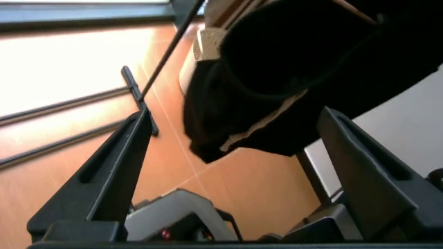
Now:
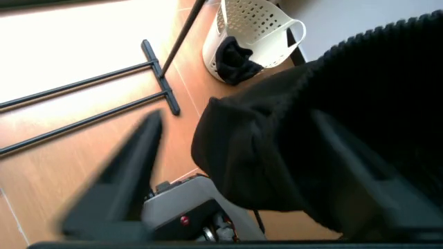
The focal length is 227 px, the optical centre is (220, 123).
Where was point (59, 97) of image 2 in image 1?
[36, 118]
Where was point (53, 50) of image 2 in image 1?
[32, 73]
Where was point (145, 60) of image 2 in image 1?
[125, 85]
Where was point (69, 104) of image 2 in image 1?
[46, 125]
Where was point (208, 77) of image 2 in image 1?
[183, 100]
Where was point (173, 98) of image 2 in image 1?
[152, 120]
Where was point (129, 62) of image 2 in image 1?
[108, 87]
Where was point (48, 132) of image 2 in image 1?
[21, 153]
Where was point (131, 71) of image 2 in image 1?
[111, 94]
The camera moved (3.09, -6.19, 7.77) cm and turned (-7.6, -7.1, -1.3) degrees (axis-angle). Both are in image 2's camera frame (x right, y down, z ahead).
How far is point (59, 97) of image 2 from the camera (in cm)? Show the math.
In image 1: (36, 118)
Lens distortion: small
Corrected for the turn = (36, 118) rotated by (7.6, 7.1, 1.3) degrees = (77, 86)
Parallax in x = 77 - 59 = 18 px
Pixels from centre = 77 - 220 = -143 px
Depth = (focal length * move right - pixels from centre * move ahead) / parallax = (227 * 3.09 - (-143) * 7.77) / 18 = (701.43 - (-1111.11)) / 18 = 1812.54 / 18 = 100.7 cm
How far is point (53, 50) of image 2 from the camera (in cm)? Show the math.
In image 1: (32, 73)
Lens distortion: small
Corrected for the turn = (32, 73) rotated by (7.6, 7.1, 1.3) degrees = (71, 42)
Parallax in x = 71 - 53 = 18 px
Pixels from centre = 71 - 220 = -149 px
Depth = (focal length * move right - pixels from centre * move ahead) / parallax = (227 * 3.09 - (-149) * 7.77) / 18 = (701.43 - (-1157.73)) / 18 = 1859.16 / 18 = 103.3 cm
